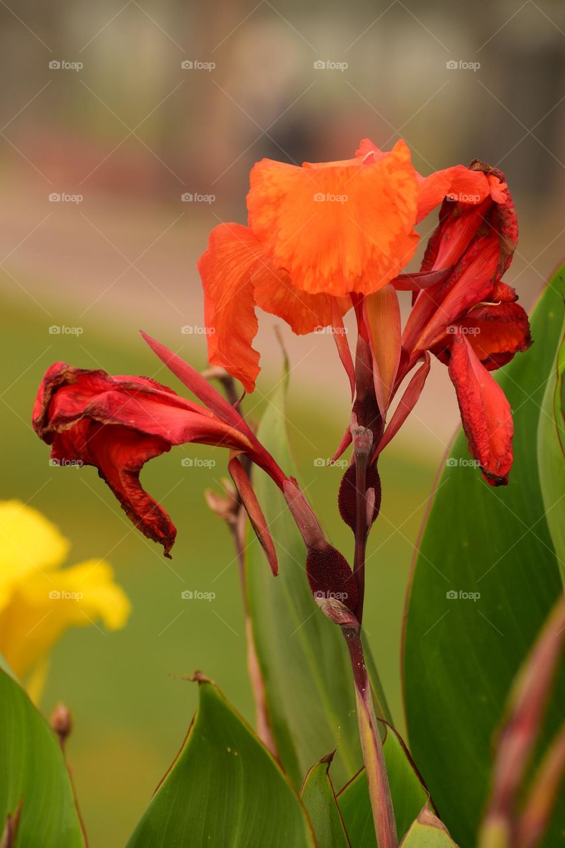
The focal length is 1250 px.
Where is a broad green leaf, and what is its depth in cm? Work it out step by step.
Location: (301, 636)
Opposite edges: (273, 396), (338, 783)
Size in pixels = √((338 − 273)² + (783 − 396)²) = 392 px
True size ≈ 11.8 cm
Distance from the camera = focal length × true size ÷ size in pixels = 1250 × 11.8 ÷ 392 = 37.6 cm
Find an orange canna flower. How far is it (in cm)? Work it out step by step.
Location: (320, 246)
Opposite edges: (206, 320), (463, 167)
Size in pixels = √((463 − 206)² + (320 − 167)²) = 299 px
True size ≈ 6.7 cm
Distance from the camera = focal length × true size ÷ size in pixels = 1250 × 6.7 ÷ 299 = 28.0 cm
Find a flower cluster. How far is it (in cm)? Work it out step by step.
Location: (314, 288)
Opposite edges: (108, 481), (511, 211)
Size in pixels = √((511 − 108)² + (481 − 211)²) = 485 px
True size ≈ 11.2 cm
Distance from the camera = focal length × true size ÷ size in pixels = 1250 × 11.2 ÷ 485 = 28.9 cm
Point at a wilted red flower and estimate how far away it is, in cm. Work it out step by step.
Location: (473, 320)
Opposite edges: (473, 164), (489, 482)
Size in pixels = √((489 − 473)² + (482 − 164)²) = 318 px
True size ≈ 7.7 cm
Distance from the camera = focal length × true size ÷ size in pixels = 1250 × 7.7 ÷ 318 = 30.3 cm
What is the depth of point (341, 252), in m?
0.277
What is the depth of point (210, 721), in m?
0.296
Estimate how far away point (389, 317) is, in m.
0.293
